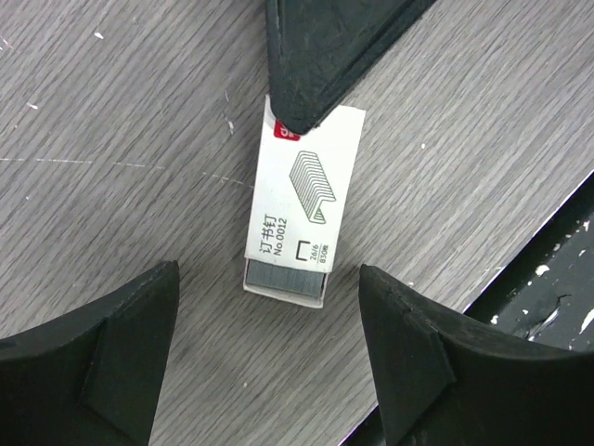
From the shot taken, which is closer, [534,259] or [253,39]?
[253,39]

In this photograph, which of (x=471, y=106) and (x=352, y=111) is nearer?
(x=352, y=111)

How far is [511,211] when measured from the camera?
160mm

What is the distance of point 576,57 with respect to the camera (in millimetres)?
157

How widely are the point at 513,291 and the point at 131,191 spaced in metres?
0.154

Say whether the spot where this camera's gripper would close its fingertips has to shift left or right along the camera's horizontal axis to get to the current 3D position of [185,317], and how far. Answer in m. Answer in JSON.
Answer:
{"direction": "left", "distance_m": 0.032}

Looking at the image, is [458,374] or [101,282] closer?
[458,374]

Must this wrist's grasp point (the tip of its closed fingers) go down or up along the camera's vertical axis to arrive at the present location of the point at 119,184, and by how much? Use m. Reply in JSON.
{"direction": "up", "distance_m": 0.033}

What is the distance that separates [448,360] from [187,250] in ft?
0.333

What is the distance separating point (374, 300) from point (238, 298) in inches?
2.08

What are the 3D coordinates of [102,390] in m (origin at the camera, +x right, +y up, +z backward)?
(-0.041, -0.035, -0.082)

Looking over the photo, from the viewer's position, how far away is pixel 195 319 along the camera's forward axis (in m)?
0.151

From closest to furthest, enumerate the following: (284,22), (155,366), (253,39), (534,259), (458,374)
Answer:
(458,374) < (284,22) < (155,366) < (253,39) < (534,259)

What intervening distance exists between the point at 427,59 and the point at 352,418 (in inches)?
5.60

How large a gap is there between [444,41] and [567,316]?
4.70 inches

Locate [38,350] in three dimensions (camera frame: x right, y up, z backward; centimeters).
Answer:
(-4.6, -2.3, -6.7)

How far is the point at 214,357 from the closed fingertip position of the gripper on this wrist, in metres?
0.040

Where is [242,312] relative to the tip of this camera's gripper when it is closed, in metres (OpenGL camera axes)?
(-0.010, -0.016, -0.004)

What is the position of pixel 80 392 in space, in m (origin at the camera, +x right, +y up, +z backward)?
(-0.041, -0.032, -0.073)

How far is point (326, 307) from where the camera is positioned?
15.6 cm

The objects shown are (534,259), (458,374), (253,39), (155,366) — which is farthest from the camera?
(534,259)

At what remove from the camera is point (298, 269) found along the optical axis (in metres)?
0.138

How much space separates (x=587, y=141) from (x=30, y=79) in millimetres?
209

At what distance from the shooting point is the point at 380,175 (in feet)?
0.503

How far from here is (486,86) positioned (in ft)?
0.506

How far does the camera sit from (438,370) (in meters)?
0.079

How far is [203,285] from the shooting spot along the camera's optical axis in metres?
0.150
